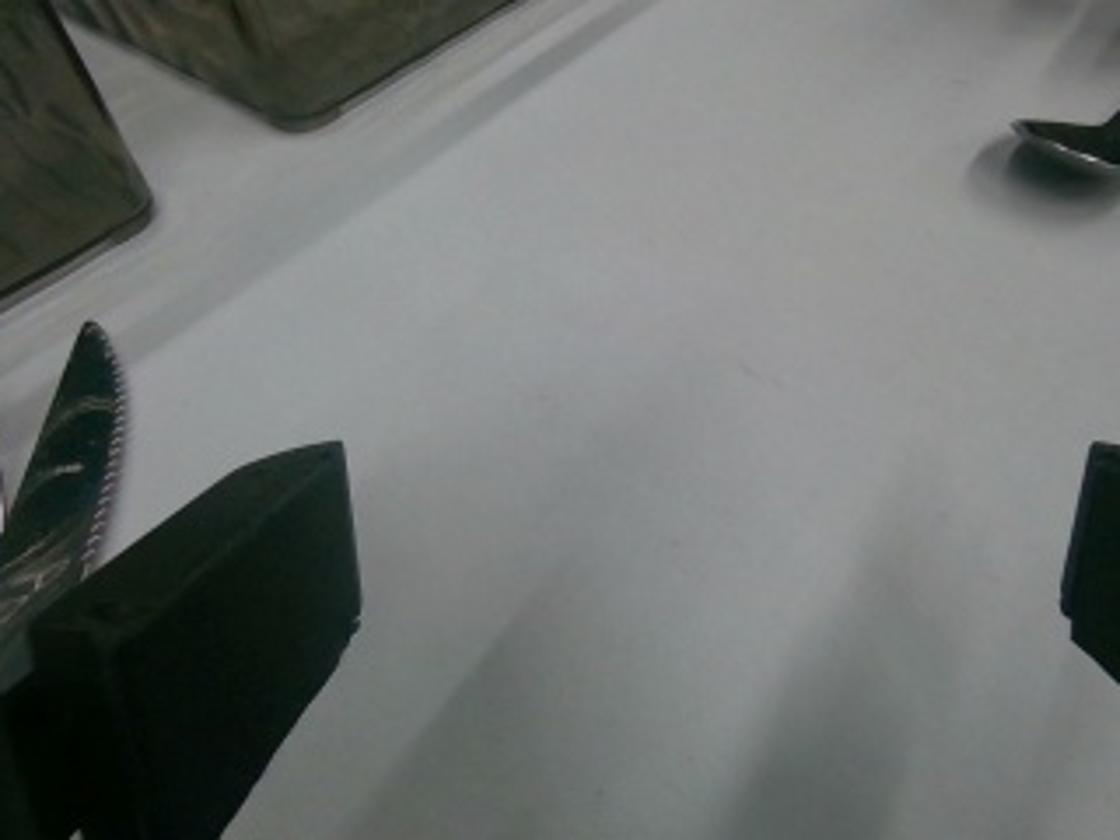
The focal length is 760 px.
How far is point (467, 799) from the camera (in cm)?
10.9
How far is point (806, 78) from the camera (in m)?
0.222
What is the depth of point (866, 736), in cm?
11.8
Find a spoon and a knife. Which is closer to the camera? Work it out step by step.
Spoon: at (1097, 148), depth ≈ 19.5 cm
Knife: at (61, 509), depth ≈ 12.8 cm
Comparison: 12.8 < 19.5
Closer to the camera: knife
